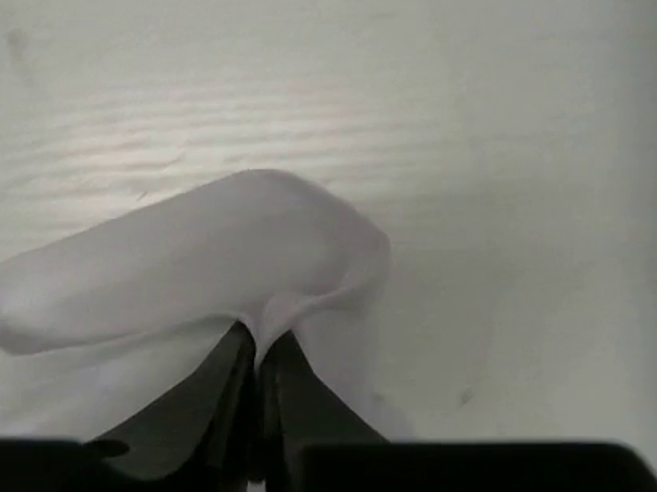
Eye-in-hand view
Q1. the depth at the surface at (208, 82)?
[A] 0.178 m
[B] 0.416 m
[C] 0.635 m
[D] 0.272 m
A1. [A]

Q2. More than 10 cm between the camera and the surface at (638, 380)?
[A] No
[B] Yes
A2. [B]

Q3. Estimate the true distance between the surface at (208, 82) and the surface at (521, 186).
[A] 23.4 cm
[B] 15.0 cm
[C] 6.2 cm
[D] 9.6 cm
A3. [D]

